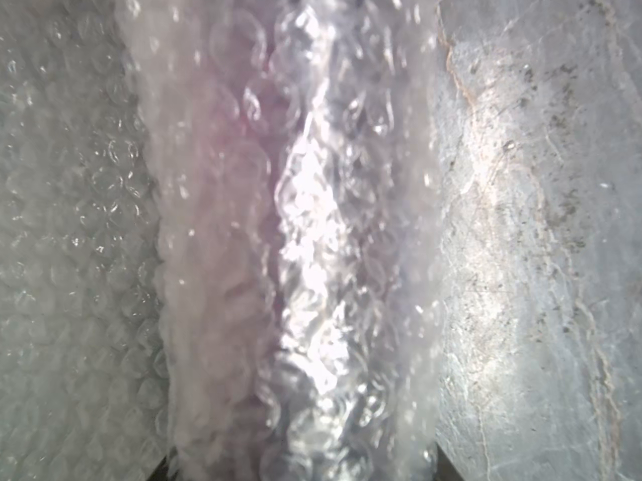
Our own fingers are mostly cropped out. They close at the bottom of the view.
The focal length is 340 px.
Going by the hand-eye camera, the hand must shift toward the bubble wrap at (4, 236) up.
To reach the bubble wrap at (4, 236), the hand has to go left.
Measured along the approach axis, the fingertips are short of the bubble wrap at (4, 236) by 5 cm.
